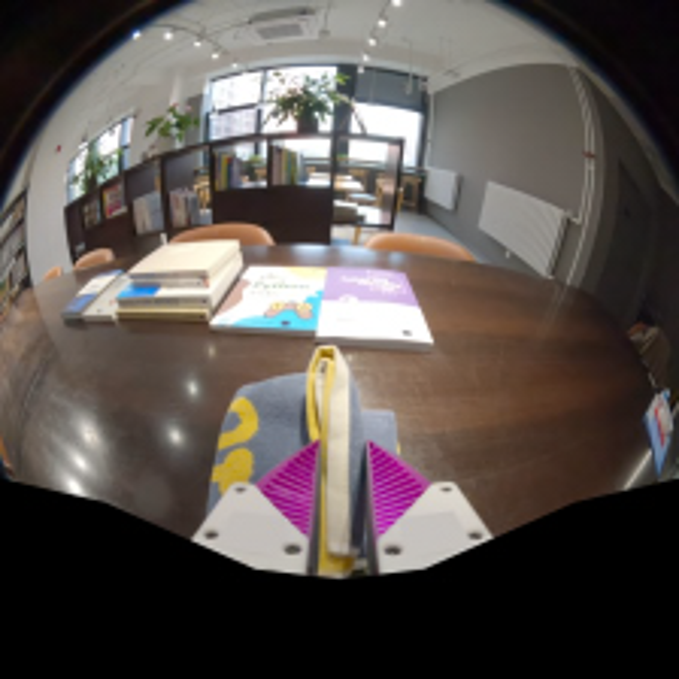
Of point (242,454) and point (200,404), point (242,454) is higher.
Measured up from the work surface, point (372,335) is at 1.8 centimetres.
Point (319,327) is 1.7 centimetres above the work surface.
